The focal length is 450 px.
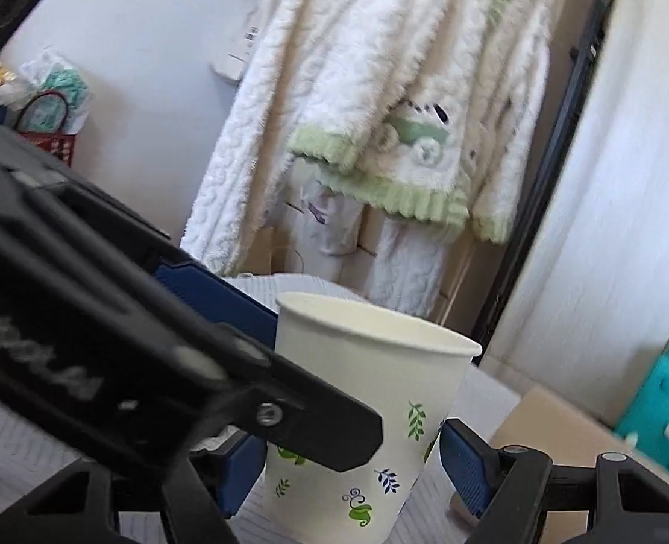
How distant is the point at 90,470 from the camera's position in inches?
2.94

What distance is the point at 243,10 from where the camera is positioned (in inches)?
47.54

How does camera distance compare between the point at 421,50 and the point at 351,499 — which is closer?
the point at 351,499

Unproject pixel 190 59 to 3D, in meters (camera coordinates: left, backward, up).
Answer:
(0.428, -1.192, 0.646)

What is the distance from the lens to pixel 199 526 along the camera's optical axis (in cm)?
6.1

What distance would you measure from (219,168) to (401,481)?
2.709ft

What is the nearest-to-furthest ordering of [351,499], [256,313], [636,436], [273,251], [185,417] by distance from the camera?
[185,417], [351,499], [256,313], [636,436], [273,251]

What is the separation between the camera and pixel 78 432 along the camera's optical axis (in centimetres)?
5.3

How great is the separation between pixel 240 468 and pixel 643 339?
0.898 meters

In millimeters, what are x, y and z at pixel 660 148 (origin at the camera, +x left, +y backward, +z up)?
(-639, -696, 271)

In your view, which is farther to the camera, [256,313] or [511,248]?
[511,248]

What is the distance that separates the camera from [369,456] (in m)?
0.107

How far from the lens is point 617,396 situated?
760mm

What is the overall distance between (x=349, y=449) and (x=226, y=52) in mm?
1363

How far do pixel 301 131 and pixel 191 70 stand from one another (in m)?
0.777

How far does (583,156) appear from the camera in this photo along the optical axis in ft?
2.624

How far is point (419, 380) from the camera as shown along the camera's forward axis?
0.110 m

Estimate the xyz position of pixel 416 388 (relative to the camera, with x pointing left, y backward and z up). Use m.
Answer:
(-0.021, -0.110, -0.029)

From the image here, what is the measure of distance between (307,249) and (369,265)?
0.206 meters

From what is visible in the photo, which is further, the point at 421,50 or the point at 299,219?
the point at 299,219

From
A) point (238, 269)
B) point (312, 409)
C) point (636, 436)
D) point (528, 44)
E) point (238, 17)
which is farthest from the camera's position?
point (238, 17)

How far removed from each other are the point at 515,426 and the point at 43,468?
0.662ft

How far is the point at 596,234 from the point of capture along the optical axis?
793mm
